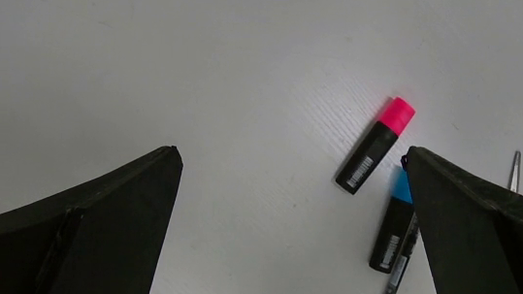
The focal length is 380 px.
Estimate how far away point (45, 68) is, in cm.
30.8
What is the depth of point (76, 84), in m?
0.313
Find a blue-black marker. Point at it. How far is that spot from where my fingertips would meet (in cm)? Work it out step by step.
Where the fingertips would meet: at (292, 154), depth ≈ 14.9 cm
Blue-black marker: at (400, 210), depth ≈ 37.0 cm
Forward = object depth - fingertip depth = 37.0 - 14.9 = 22.1 cm
Right of the fingertips ≈ 9.6 cm
Down from the fingertips ≈ 7.8 cm
Distance = √(forward² + right² + down²) = √(22.1² + 9.6² + 7.8²) = 25.3 cm
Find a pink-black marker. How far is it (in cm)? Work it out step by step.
Pixel: (378, 141)
Opposite edges: (343, 188), (406, 103)
Apparent size = √((406 - 343)² + (188 - 103)²) = 106 px
Physical size ≈ 10.4 cm
Distance from the camera = focal length · physical size / apparent size = 380 · 10.4 / 106 = 37.3 cm
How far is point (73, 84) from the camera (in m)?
0.313
